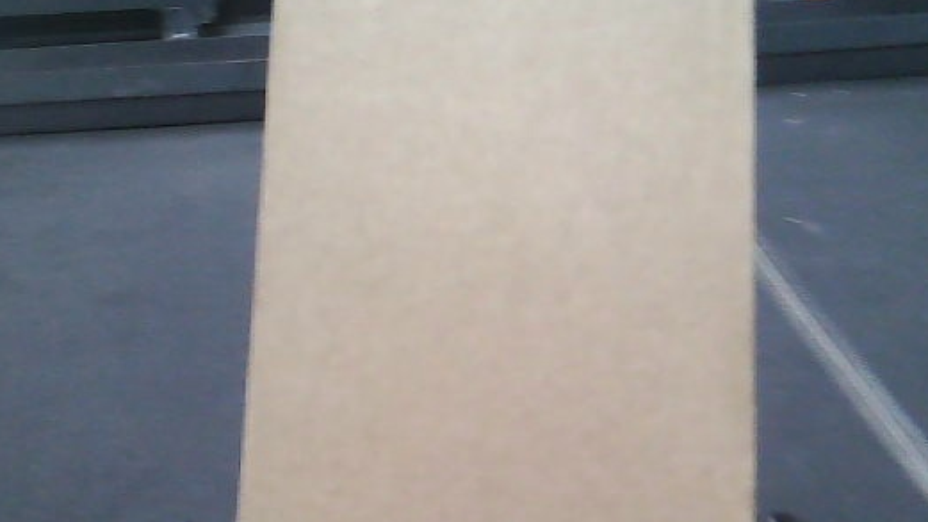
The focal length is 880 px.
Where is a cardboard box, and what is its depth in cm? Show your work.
Position in the image: (504, 367)
Edges: (250, 365), (754, 365)
Apparent span = 754 - 250 = 504 px
Real span ~ 5.0 cm
Distance = focal length * real span / apparent span = 880 * 5.0 / 504 = 8.7 cm
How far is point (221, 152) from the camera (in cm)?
106.4
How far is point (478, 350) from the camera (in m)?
0.085
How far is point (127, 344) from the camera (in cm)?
72.6
